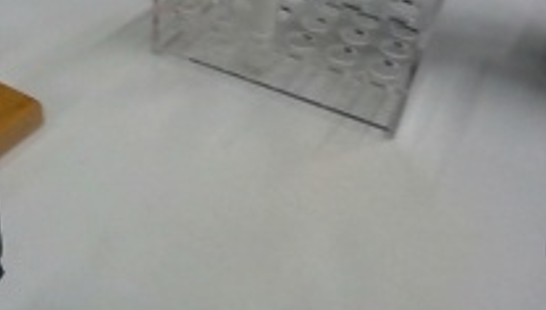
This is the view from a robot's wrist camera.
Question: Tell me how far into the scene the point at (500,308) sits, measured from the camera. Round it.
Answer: 24 centimetres

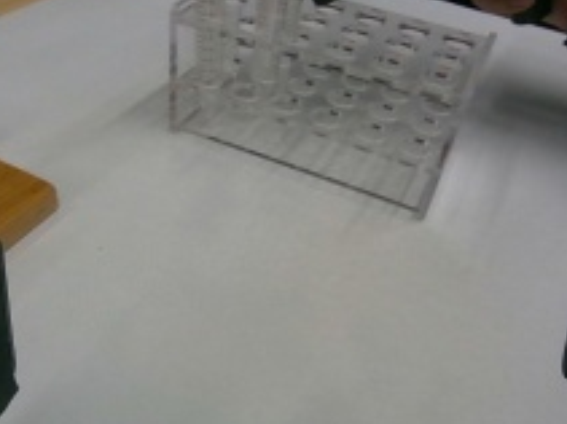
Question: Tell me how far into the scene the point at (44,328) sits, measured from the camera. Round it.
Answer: 23 centimetres

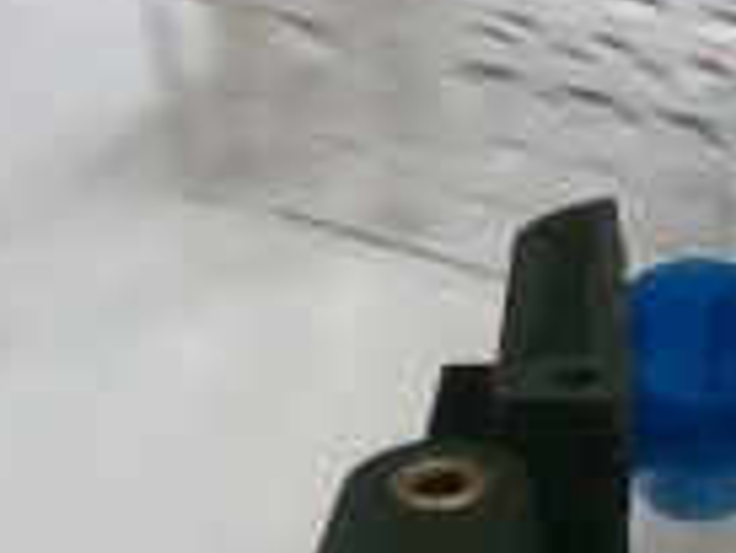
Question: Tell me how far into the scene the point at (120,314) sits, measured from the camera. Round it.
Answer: 31 centimetres

